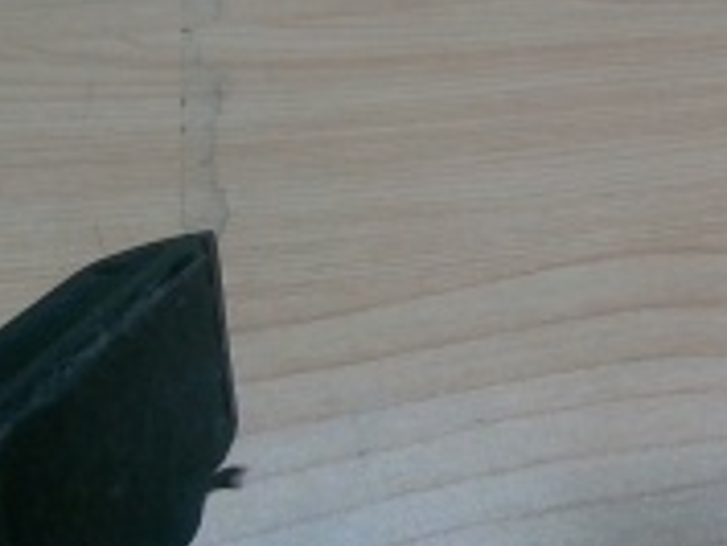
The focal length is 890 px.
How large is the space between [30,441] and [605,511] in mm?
92

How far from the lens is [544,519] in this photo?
13.5 cm

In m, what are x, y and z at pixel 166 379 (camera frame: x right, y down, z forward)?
(-0.017, 0.009, 0.085)

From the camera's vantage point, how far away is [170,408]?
86 millimetres

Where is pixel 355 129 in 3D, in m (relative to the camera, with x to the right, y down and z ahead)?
(-0.001, -0.032, 0.205)

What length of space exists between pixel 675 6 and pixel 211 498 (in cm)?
17.5

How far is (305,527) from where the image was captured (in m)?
0.140

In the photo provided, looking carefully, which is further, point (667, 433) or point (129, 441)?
point (667, 433)

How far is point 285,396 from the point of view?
0.157 m

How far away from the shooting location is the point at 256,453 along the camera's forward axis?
150 millimetres

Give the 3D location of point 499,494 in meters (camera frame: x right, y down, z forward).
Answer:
(0.021, 0.035, 0.139)

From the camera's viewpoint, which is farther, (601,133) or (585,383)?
(601,133)

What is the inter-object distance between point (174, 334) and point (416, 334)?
8.1cm

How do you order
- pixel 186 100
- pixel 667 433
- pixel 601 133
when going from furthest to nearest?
pixel 186 100
pixel 601 133
pixel 667 433

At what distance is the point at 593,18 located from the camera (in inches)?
9.06

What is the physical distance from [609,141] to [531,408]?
0.074 metres

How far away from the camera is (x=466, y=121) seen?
0.204 meters

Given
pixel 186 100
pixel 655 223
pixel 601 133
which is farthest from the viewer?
pixel 186 100

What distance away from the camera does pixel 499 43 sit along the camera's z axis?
22.5 centimetres

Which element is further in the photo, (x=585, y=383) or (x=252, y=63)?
(x=252, y=63)

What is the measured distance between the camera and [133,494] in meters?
0.081

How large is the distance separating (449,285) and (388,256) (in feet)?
0.048

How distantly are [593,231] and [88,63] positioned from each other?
0.132 meters
